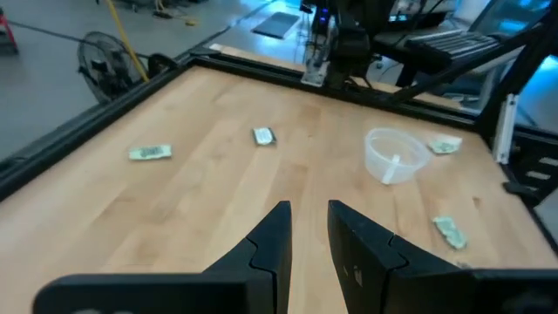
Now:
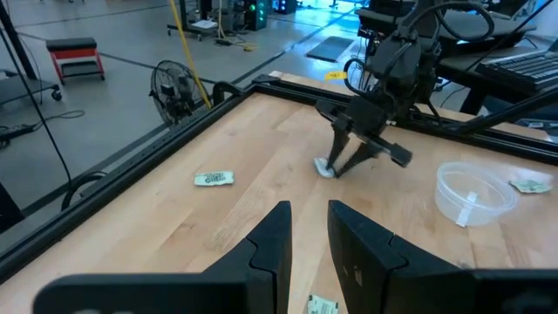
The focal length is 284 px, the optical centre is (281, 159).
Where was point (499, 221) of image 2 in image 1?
[415, 177]
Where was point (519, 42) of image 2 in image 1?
[442, 22]
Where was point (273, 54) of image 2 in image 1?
[218, 29]
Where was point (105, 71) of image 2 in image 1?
[18, 43]
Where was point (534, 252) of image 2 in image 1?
[441, 199]
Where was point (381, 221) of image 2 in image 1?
[316, 184]
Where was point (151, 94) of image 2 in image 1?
[80, 70]
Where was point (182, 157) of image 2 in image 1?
[115, 132]
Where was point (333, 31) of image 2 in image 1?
[279, 7]
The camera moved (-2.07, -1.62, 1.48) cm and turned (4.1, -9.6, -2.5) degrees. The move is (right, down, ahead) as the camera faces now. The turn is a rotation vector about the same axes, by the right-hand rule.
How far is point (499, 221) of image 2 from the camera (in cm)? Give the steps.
In image 1: (415, 177)
Lens distortion: small
Corrected for the turn = (415, 177) rotated by (-4.1, 9.6, 2.5) degrees = (479, 208)
Disparity in x = 479 − 499 = -20 px
Pixels from centre = 479 − 281 = 198 px
Depth = (focal length × move right − pixels from centre × move ahead) ÷ disparity = (284 × (-2.07) − 198 × 1.48) ÷ (-20) = (-587.88 − 293.04) ÷ (-20) = -880.92 ÷ (-20) = 44.0 cm
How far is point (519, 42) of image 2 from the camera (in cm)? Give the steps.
In image 1: (442, 22)
Lens distortion: small
Corrected for the turn = (442, 22) rotated by (-4.1, 9.6, 2.5) degrees = (511, 40)
Disparity in x = 511 − 519 = -8 px, too small to triangulate
Depth by eye ≈ 114.4 cm
